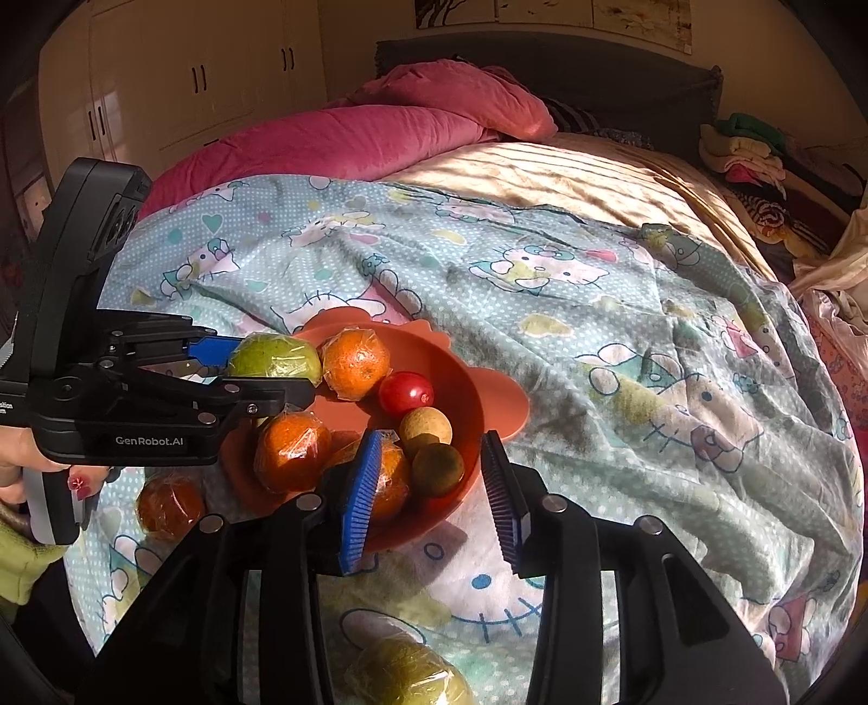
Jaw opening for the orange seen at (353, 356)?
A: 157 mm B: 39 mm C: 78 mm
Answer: B
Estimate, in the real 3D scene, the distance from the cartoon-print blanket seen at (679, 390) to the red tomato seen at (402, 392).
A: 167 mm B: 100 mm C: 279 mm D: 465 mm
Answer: A
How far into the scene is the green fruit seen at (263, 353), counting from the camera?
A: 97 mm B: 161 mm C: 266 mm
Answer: B
